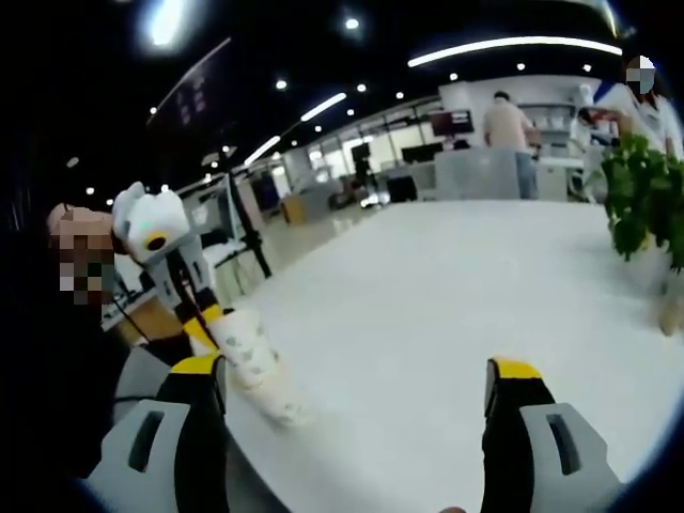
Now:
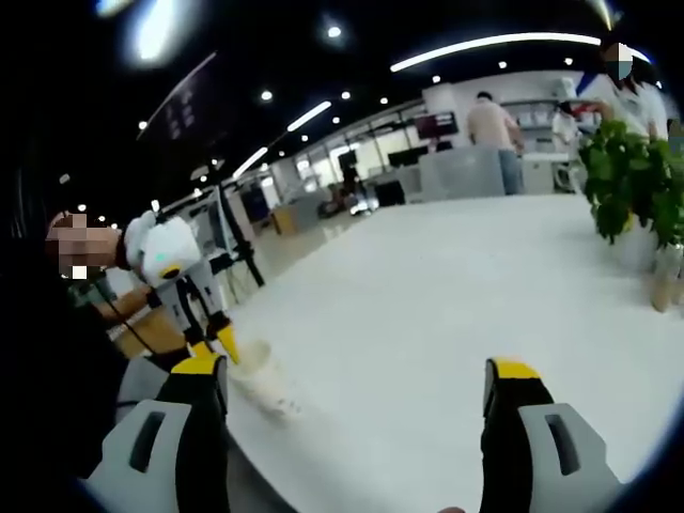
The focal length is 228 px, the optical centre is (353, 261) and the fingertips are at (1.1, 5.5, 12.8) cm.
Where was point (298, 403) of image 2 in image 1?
[300, 401]
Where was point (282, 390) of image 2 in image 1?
[284, 387]
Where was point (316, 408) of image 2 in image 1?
[319, 407]
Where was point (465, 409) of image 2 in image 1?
[470, 415]
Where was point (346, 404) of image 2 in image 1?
[351, 406]
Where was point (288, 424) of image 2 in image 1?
[289, 424]
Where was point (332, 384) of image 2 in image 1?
[337, 384]
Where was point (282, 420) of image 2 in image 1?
[283, 420]
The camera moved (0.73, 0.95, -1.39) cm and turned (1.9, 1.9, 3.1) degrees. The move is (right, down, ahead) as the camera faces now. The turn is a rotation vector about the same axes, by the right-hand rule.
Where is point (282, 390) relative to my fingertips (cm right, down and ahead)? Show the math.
Same point in image 1: (284, 387)
Lens distortion: too large to triangulate
Depth by eye ≈ 23.3 cm
Right of the camera ≈ -8.5 cm
Down from the camera ≈ 15.6 cm
Offset = (right, down, depth) - fingertips = (-8.5, 15.6, 23.3) - (1.1, 5.5, 12.8) = (-9.6, 10.1, 10.5) cm
Would the fingertips close on that exact spot? no
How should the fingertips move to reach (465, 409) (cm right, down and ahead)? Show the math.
Same point in image 1: (470, 415)
Lens distortion: too large to triangulate
Depth by eye ≈ 20.0 cm
Right of the camera ≈ 13.1 cm
Down from the camera ≈ 17.4 cm
Offset = (right, down, depth) - fingertips = (13.1, 17.4, 20.0) - (1.1, 5.5, 12.8) = (12.0, 11.9, 7.2) cm
Would the fingertips close on that exact spot? no
